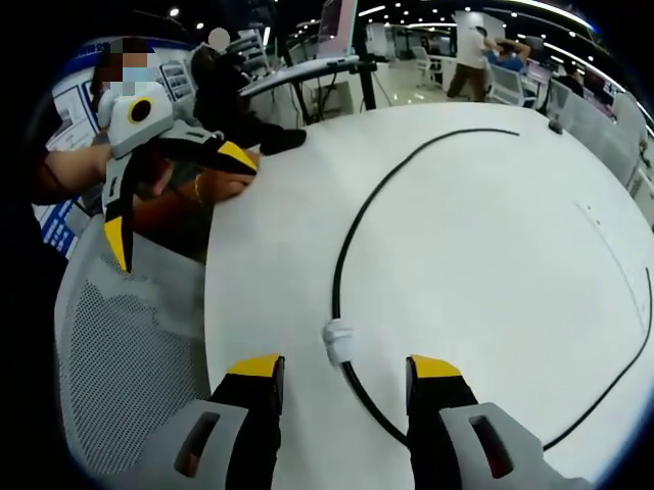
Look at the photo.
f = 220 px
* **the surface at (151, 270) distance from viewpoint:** 7.8 inches
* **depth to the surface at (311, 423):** 4.9 inches
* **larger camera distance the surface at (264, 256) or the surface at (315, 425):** the surface at (264, 256)
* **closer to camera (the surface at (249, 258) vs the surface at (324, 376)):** the surface at (324, 376)
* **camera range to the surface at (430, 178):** 10.2 inches
